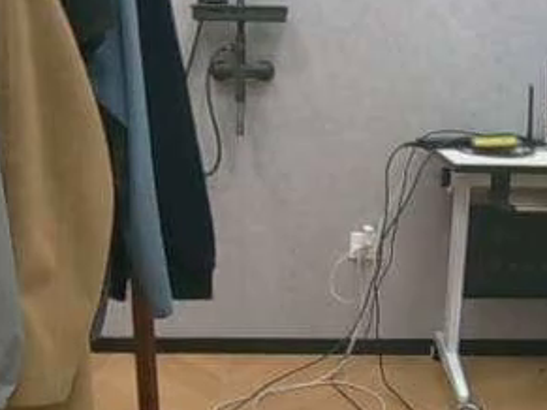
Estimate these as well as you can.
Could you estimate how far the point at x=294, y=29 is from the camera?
approx. 233 centimeters
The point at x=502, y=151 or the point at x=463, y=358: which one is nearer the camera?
the point at x=502, y=151
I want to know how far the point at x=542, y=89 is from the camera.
approx. 234 centimeters
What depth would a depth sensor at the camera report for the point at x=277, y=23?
approx. 232 centimeters
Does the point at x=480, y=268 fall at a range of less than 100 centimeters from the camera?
no
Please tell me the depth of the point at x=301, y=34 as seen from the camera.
approx. 233 centimeters
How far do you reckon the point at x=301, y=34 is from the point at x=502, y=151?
approx. 72 centimeters
